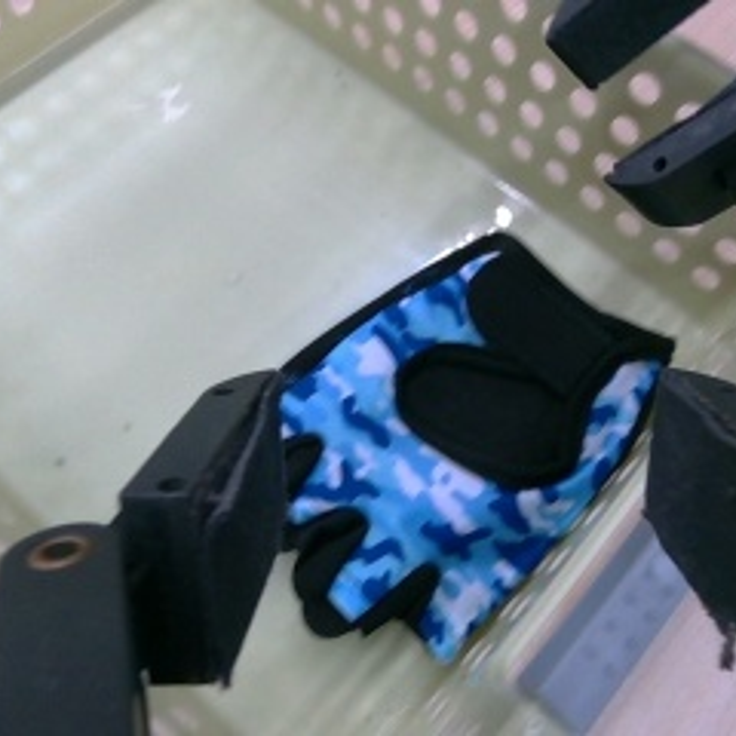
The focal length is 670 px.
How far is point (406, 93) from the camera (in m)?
0.250
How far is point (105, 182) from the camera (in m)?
0.242
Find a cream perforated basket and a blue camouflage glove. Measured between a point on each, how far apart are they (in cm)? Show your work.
Cream perforated basket: at (102, 191), depth ≈ 24.1 cm
Blue camouflage glove: at (464, 400), depth ≈ 19.1 cm
Gap in the image plane ≈ 14.8 cm
Depth gap = 24.1 - 19.1 = 5.0 cm
Distance = √(gap in the image plane² + depth gap²) = √(14.8² + 5.0²) = 15.6 cm
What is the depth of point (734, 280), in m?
0.202
